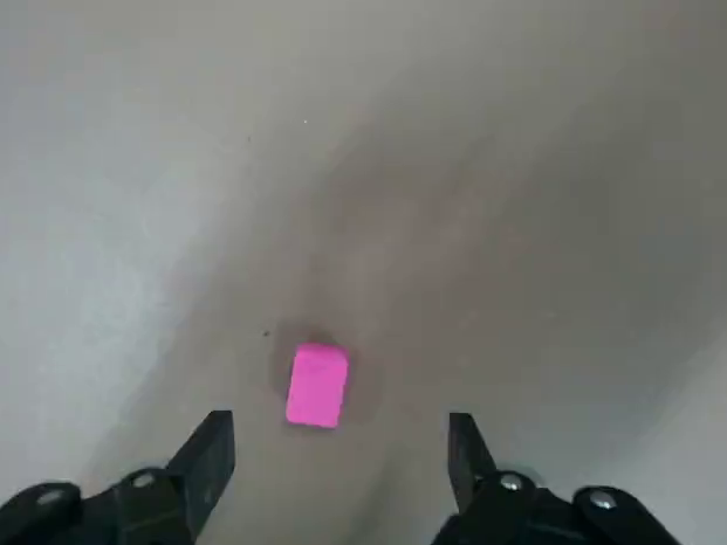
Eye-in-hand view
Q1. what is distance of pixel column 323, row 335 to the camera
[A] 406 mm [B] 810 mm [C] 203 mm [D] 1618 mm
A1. [C]

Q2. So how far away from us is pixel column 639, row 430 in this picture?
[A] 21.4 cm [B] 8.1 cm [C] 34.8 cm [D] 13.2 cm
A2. [A]

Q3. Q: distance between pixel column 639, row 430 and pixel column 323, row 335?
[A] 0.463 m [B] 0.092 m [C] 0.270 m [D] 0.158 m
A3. [D]

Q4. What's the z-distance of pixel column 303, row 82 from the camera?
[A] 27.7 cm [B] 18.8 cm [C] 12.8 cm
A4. [B]

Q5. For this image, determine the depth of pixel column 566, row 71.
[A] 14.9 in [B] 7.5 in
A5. [B]

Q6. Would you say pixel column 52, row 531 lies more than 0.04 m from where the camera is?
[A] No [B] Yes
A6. [B]

